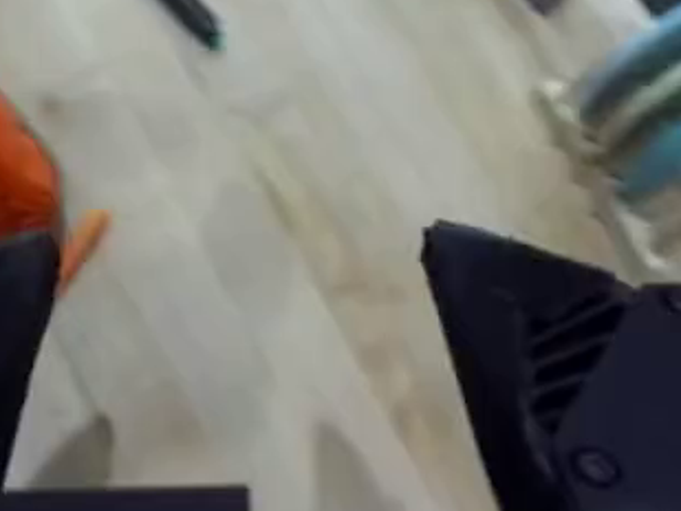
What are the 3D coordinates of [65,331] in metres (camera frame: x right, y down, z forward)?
(-0.137, 0.038, 0.392)

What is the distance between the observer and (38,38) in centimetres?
43.2

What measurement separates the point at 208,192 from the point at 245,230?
29 millimetres

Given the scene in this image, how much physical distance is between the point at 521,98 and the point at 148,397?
295 mm

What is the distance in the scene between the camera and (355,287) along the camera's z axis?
1.464ft

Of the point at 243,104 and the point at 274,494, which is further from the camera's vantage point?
the point at 243,104

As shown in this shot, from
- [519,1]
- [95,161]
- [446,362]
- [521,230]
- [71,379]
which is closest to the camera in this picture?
[71,379]

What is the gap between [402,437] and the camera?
0.428 meters

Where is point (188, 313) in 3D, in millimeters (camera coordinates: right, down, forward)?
(-79, 30, 413)

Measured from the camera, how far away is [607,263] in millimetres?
500

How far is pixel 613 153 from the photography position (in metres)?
0.477

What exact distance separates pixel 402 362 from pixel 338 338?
1.44 inches

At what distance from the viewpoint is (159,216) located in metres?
0.424

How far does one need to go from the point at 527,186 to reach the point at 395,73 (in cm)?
10.4

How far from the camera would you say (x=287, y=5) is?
0.489 m

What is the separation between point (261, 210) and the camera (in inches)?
17.42

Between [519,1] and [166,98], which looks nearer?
[166,98]

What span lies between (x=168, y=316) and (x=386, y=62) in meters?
0.209

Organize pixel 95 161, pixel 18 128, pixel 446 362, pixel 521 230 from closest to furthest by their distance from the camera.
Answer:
pixel 18 128
pixel 95 161
pixel 446 362
pixel 521 230

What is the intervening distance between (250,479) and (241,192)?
15.0cm

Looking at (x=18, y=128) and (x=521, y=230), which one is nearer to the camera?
(x=18, y=128)

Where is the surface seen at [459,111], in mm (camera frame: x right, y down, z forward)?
(72, -89, 503)

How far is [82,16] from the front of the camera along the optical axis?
1.455 ft
